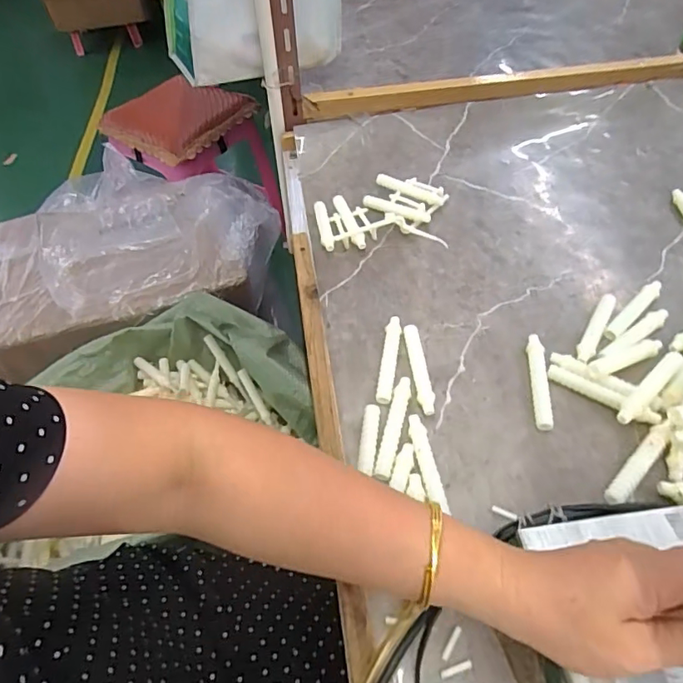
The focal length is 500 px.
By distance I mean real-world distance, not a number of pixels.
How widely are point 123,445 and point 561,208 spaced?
0.574 m

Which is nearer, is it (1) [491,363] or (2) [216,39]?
(1) [491,363]

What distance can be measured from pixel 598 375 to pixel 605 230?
23.1 cm

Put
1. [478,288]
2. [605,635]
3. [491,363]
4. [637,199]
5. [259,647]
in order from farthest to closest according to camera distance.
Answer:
1. [637,199]
2. [478,288]
3. [491,363]
4. [259,647]
5. [605,635]

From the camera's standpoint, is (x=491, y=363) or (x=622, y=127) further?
(x=622, y=127)

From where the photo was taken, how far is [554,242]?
58.8 centimetres

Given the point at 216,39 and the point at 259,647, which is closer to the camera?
the point at 259,647

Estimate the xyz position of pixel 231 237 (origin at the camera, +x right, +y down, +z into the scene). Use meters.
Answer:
(-0.193, -0.189, 0.851)

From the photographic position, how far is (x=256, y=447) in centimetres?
32.4

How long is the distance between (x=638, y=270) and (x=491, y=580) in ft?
1.352

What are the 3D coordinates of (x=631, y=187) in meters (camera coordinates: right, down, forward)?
(0.383, -0.209, 0.646)

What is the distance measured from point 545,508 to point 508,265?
0.270 meters

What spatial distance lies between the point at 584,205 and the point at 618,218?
0.042 meters

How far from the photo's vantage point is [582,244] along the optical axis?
586 mm

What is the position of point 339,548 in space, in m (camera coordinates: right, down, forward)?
(-0.002, 0.116, 0.315)

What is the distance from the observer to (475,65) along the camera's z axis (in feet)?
2.620

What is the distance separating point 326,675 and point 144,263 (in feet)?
2.251

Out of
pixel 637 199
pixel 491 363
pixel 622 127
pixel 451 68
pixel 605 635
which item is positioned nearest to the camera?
pixel 605 635

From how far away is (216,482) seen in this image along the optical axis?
309mm

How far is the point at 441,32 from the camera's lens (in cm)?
86.6

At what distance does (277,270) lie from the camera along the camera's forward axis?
1.438 m

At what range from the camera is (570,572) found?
0.963ft

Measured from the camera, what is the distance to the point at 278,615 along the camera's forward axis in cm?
47.8
